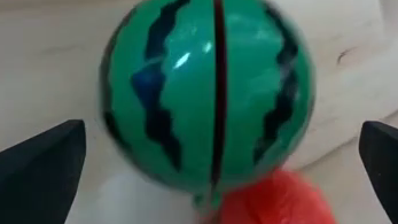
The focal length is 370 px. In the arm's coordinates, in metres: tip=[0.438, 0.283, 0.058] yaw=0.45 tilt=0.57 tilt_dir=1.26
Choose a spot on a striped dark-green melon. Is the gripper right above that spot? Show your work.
Striped dark-green melon: at (210, 92)
Where the gripper would land: (225, 136)
Error right in the picture ≈ -0.015 m
Error up in the picture ≈ 0.013 m
Picture right, in the arm's axes = (cos(yaw), sin(yaw)) = (cos(0.45), sin(0.45)) = (0.900, 0.435)
Picture up, in the arm's axes = (-sin(yaw), cos(yaw)) = (-0.435, 0.900)
Move = error right × picture right + error up × picture up = -0.015 × (0.900, 0.435) + 0.013 × (-0.435, 0.900) = (-0.019, 0.005) m
New position = tip + move = (0.438, 0.283) + (-0.019, 0.005) = (0.419, 0.288) m
Length of the move = √((-0.019)² + 0.005²) = 0.01965 m
Lined up (within 0.02 m)? 0.01965 < 0.02, so yes
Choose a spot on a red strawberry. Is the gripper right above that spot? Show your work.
Red strawberry: at (280, 223)
Where the gripper would land: (225, 136)
Error right in the picture ≈ 0.024 m
Error up in the picture ≈ -0.031 m
Picture right, in the arm's axes = (cos(yaw), sin(yaw)) = (cos(0.45), sin(0.45)) = (0.900, 0.435)
Picture up, in the arm's axes = (-sin(yaw), cos(yaw)) = (-0.435, 0.900)
Move = error right × picture right + error up × picture up = 0.024 × (0.900, 0.435) + (-0.031) × (-0.435, 0.900) = (0.035, -0.017) m
New position = tip + move = (0.438, 0.283) + (0.035, -0.017) = (0.473, 0.266) m
Length of the move = √(0.035² + (-0.017)²) = 0.039 m
Lined up (within 0.02 m)? 0.039 ≥ 0.02, so no
